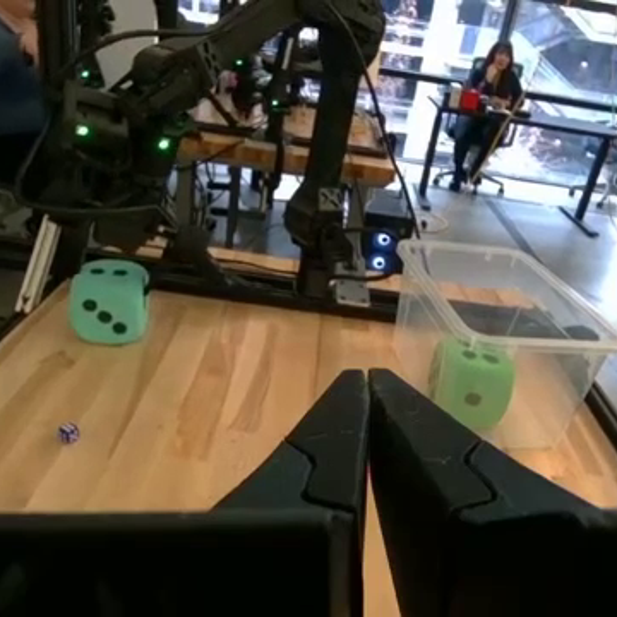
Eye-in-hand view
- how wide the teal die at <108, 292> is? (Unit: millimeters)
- 86mm
